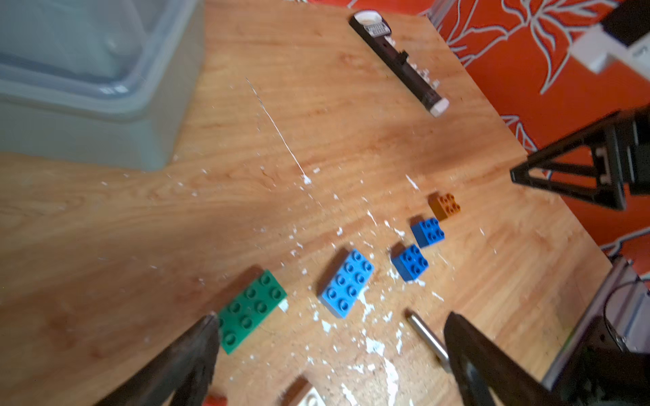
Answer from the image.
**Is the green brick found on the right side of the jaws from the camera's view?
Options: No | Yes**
No

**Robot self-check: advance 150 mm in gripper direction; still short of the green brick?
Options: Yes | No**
No

